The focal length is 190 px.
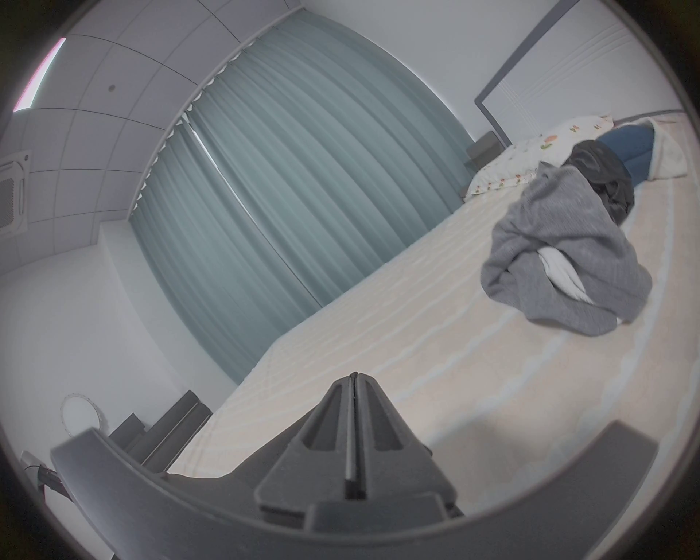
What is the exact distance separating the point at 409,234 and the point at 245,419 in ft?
4.312

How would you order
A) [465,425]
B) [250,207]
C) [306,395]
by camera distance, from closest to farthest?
[465,425] < [306,395] < [250,207]

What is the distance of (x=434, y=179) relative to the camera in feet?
3.813

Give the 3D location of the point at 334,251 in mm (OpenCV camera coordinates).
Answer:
(-109, -209, 1343)

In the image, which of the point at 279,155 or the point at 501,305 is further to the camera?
the point at 279,155

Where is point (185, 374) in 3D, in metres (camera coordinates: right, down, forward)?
(-1.783, 1.022, 1.498)

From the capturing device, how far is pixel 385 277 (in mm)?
754

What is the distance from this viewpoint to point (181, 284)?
1589 mm

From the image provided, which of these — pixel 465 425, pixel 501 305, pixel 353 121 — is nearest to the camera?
pixel 465 425

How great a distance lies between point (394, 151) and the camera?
44.59 inches

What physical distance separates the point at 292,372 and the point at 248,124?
1.795 meters

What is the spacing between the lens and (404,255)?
0.867m

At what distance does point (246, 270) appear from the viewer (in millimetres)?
1473

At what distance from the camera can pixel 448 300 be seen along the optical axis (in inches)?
12.57

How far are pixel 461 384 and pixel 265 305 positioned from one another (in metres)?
1.600

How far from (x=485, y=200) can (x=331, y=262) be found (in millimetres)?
1025

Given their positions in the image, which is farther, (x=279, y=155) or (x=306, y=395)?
(x=279, y=155)

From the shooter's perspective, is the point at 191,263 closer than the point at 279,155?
No

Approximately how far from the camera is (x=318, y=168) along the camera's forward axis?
3.969ft

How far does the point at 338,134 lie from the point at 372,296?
119.0 cm

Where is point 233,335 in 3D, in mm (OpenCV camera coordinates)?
(-1181, 569, 1697)

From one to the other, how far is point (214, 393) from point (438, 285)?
8.225ft

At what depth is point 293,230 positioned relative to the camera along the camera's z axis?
4.416 ft
